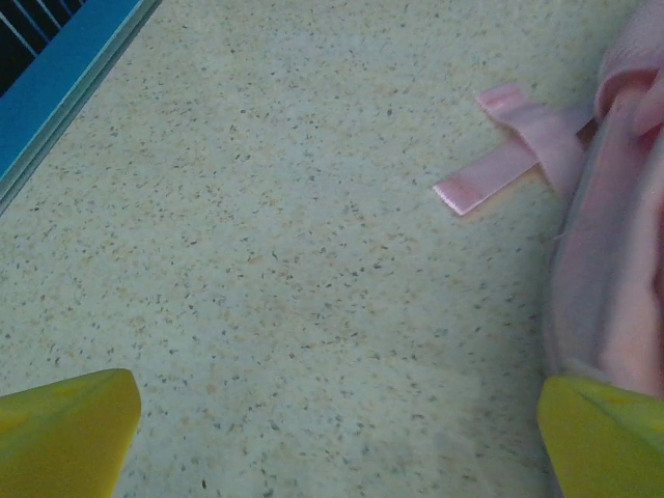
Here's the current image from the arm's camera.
Operator: Current distance from fingertips to the pink strap near column 545, row 140?
Robot: 0.21 m
